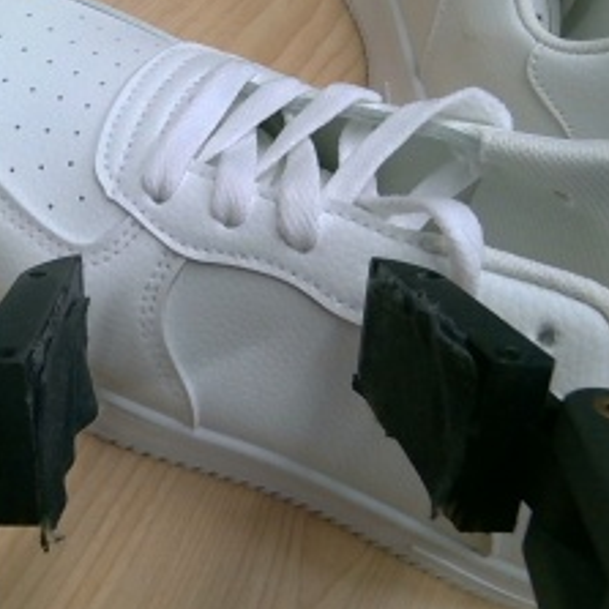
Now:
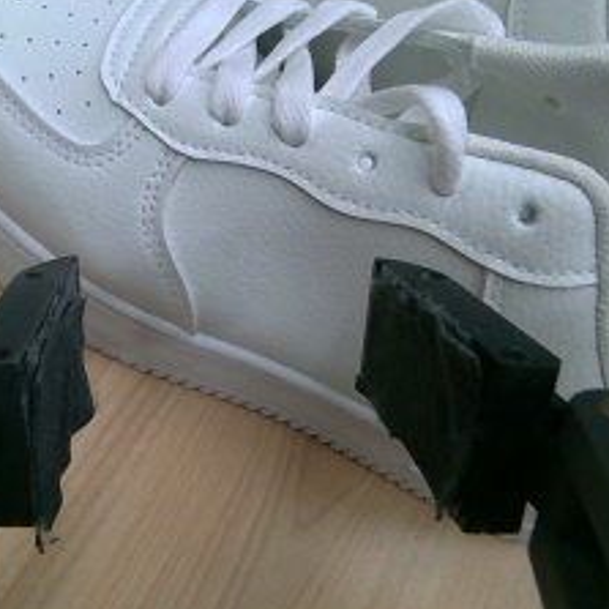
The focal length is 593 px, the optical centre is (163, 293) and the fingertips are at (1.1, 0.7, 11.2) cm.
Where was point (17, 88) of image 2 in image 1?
[5, 181]
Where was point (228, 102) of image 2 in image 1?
[230, 202]
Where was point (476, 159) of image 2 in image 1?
[492, 276]
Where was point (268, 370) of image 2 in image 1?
[271, 462]
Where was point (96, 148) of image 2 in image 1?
[91, 247]
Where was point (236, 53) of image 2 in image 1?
[236, 143]
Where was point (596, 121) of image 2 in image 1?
[604, 213]
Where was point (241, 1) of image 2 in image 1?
[241, 84]
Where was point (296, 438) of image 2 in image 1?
[296, 515]
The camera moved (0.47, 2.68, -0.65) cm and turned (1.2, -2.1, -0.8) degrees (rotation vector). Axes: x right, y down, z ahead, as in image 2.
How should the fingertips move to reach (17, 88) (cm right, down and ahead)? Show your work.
In image 1: (5, 181)
Lens distortion: small
With the camera's turn undone = (5, 181) rotated by (-1.2, 2.1, 0.8) degrees = (30, 193)
Disparity in y = 193 − 88 = 105 px
Pixels from centre = 193 − 293 = -100 px
Depth = (focal length × move down − pixels from centre × move ahead) ÷ disparity = (593 × 2.68 − (-100) × (-0.65)) ÷ 105 = (1589.24 − 65) ÷ 105 = 1524.24 ÷ 105 = 14.5 cm
Right of the camera = (x − centre x) × depth ÷ focal length = (17 − 163) × 14.5 ÷ 593 = -3.6 cm
Down from the camera = (y − centre y) × depth ÷ focal length = (88 − 293) × 14.5 ÷ 593 = -5.0 cm
Offset = (right, down, depth) − fingertips = (-3.6, -5.0, 14.5) − (1.1, 0.7, 11.2) = (-4.7, -5.7, 3.3) cm
Between the fingers? no
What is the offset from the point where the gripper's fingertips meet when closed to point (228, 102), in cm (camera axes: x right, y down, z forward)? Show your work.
In image 1: (230, 202)
Lens distortion: small
With the camera's turn undone = (230, 202) rotated by (-1.2, 2.1, 0.8) degrees = (253, 215)
Disparity in y = 215 − 102 = 113 px
Pixels from centre = 215 − 293 = -78 px
Depth = (focal length × move down − pixels from centre × move ahead) ÷ disparity = (593 × 2.68 − (-78) × (-0.65)) ÷ 113 = (1589.24 − 50.7) ÷ 113 = 1538.54 ÷ 113 = 13.6 cm
Right of the camera = (x − centre x) × depth ÷ focal length = (228 − 163) × 13.6 ÷ 593 = 1.5 cm
Down from the camera = (y − centre y) × depth ÷ focal length = (102 − 293) × 13.6 ÷ 593 = -4.4 cm
Offset = (right, down, depth) − fingertips = (1.5, -4.4, 13.6) − (1.1, 0.7, 11.2) = (0.4, -5.1, 2.4) cm
Between the fingers? no
